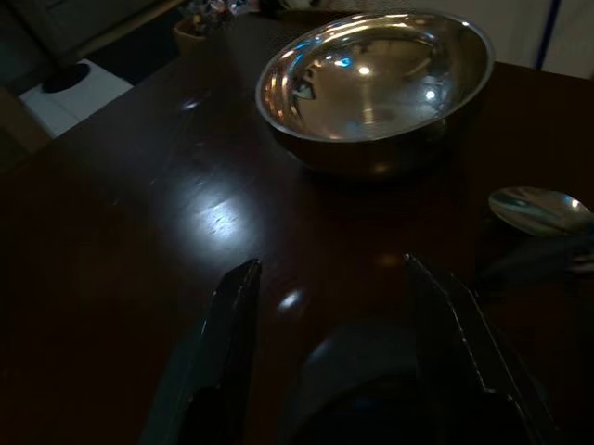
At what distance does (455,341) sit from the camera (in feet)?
0.25

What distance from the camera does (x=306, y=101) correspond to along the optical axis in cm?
29.7

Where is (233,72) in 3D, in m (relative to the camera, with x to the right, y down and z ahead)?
(-0.083, -0.185, 0.465)

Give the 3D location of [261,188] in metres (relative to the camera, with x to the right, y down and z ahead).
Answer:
(-0.033, -0.028, 0.319)

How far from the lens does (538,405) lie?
6.1 centimetres

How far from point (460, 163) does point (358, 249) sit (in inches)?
4.24

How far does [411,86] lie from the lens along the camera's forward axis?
30.2cm

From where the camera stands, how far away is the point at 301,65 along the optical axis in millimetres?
304

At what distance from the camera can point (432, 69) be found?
0.964ft

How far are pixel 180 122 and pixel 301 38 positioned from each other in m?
0.18

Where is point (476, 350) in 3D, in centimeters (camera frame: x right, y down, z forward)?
(3.3, 2.4, 7.0)

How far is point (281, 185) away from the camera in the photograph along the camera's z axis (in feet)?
1.04

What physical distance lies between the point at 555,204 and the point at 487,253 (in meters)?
0.05

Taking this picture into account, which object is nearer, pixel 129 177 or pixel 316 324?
pixel 316 324

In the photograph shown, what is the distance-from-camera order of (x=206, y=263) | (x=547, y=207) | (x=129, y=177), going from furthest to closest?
(x=129, y=177)
(x=206, y=263)
(x=547, y=207)

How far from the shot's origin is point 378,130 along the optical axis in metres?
0.30

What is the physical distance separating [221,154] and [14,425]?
0.25 meters

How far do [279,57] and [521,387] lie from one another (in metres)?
0.29

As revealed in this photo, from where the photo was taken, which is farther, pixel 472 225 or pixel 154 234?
pixel 154 234

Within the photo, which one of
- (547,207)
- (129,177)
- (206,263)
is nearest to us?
(547,207)

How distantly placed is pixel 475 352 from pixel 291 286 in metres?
0.19

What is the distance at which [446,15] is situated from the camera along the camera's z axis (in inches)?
11.40

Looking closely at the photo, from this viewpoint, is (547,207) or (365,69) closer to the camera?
(547,207)
